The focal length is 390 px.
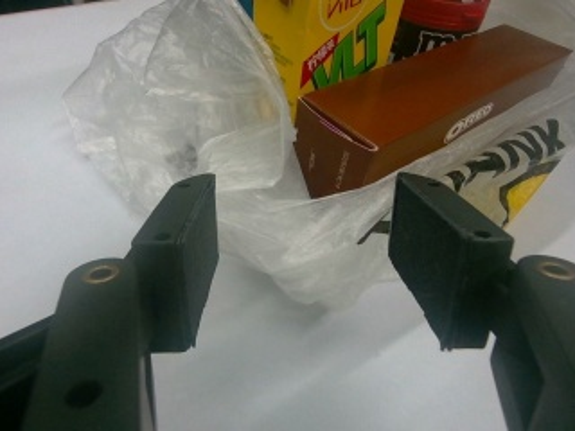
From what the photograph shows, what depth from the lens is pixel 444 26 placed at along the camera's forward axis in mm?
240

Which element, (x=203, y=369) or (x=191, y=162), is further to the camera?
(x=191, y=162)

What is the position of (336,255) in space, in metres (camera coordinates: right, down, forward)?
(0.018, 0.015, 0.142)

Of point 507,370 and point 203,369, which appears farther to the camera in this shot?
point 203,369

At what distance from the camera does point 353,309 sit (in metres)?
0.171

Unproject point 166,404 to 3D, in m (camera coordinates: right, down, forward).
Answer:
(-0.043, 0.068, 0.138)

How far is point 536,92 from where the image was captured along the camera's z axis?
0.785 ft

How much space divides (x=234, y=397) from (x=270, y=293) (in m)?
0.046

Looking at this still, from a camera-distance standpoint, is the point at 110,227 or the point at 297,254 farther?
the point at 110,227

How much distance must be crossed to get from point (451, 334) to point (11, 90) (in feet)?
1.032

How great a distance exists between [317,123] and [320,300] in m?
0.081

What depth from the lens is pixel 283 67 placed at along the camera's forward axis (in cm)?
18.4

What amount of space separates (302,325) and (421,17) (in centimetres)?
19.9

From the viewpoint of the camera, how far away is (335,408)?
142 millimetres

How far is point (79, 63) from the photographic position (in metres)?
0.301

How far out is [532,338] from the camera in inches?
2.49

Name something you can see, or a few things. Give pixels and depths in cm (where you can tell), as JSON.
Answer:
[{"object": "brown box", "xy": [430, 108], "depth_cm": 18.4}, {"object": "bag", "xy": [196, 117]}, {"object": "yellow carton", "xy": [320, 35], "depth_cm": 17.6}, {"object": "jar", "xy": [439, 22], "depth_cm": 24.0}]

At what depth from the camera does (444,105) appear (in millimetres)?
187
